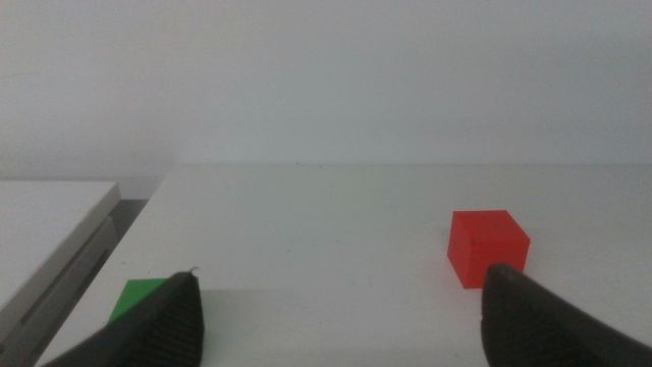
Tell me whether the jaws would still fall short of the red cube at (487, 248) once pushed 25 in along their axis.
No
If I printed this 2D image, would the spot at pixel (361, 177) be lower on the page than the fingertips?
No
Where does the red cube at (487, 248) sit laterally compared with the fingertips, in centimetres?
13.6 cm to the right
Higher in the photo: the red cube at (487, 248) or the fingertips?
The red cube at (487, 248)
